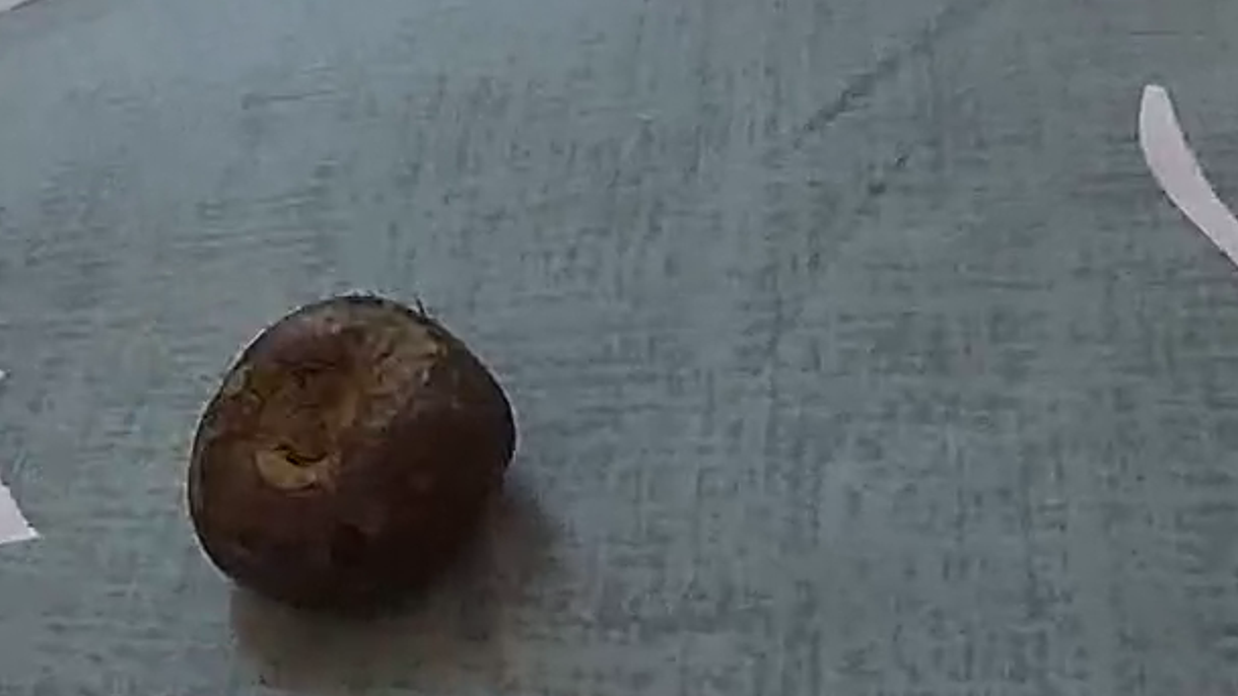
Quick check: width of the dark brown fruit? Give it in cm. ~4.0 cm.
